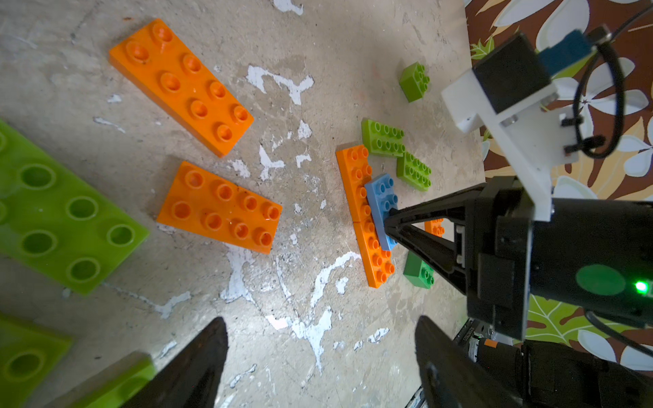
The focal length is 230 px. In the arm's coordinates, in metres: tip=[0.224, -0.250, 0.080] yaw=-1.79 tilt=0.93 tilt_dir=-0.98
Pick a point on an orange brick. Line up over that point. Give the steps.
Orange brick: pixel (219, 206)
Spot straight below the gripper: (250, 298)
Error right in the image: about -0.025 m
Error up in the image: about 0.052 m
Image right, in the arm's axes = (cos(yaw), sin(yaw)) = (cos(-1.79), sin(-1.79)) = (-0.217, -0.976)
Image up, in the arm's axes = (-sin(yaw), cos(yaw)) = (0.976, -0.217)
Move = error right * image right + error up * image up = -0.025 * (-0.217, -0.976) + 0.052 * (0.976, -0.217) = (0.056, 0.013) m
New position = tip + move = (0.224, -0.250) + (0.056, 0.013) = (0.280, -0.237) m
Length of the move = sqrt(0.056^2 + 0.013^2) = 0.057 m
Already lined up (within 0.02 m)? 0.057 >= 0.02, so no
